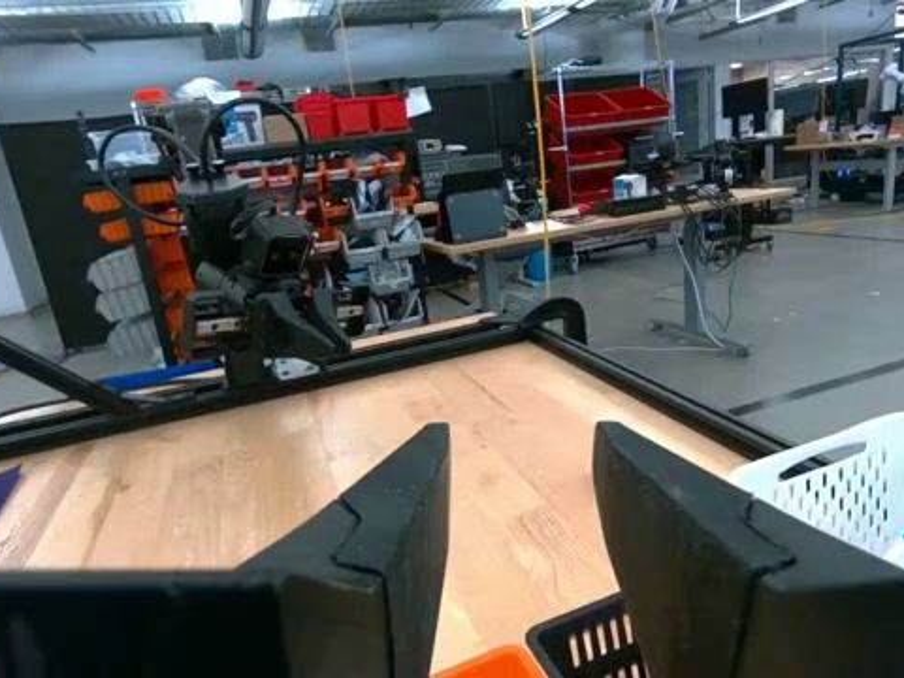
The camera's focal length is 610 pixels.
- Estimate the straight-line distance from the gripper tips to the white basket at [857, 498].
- 30.2 cm
